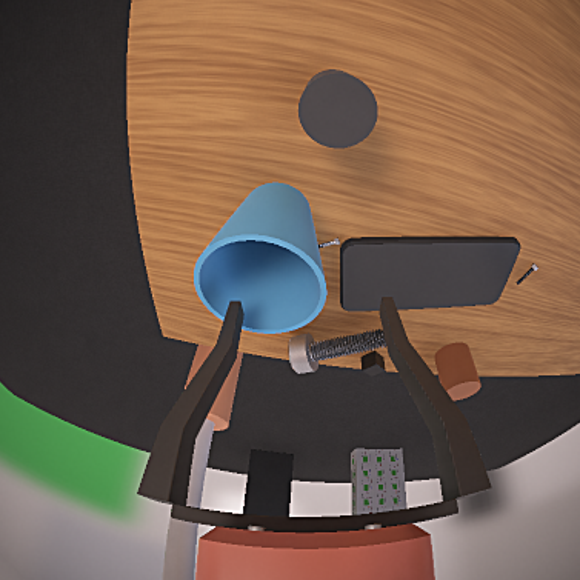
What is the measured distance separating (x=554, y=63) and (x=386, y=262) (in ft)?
0.658

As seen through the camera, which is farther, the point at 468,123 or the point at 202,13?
the point at 468,123

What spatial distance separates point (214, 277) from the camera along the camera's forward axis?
0.169 metres

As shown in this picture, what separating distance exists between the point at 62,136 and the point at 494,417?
3.260 meters

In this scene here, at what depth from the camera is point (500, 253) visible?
203mm

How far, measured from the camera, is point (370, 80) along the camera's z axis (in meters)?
0.140

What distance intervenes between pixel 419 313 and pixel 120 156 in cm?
94.5

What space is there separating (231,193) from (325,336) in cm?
17.2

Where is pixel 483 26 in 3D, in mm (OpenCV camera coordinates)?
(113, -153, 100)

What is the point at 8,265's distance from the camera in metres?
1.199

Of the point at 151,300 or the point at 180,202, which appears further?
the point at 151,300

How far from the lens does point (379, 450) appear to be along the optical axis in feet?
8.059

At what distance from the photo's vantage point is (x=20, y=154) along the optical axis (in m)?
0.755

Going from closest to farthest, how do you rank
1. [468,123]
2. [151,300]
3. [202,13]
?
[202,13] → [468,123] → [151,300]

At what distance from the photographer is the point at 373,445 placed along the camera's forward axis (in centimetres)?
238.9

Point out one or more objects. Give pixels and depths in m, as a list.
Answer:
- cup (265, 266): 0.204 m
- bolt (314, 351): 0.282 m
- phone (425, 271): 0.224 m
- block (373, 363): 0.304 m
- cylinder (337, 110): 0.111 m

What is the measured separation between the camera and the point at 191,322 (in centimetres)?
30.7

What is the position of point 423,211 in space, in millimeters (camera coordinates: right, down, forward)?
(96, -56, 196)
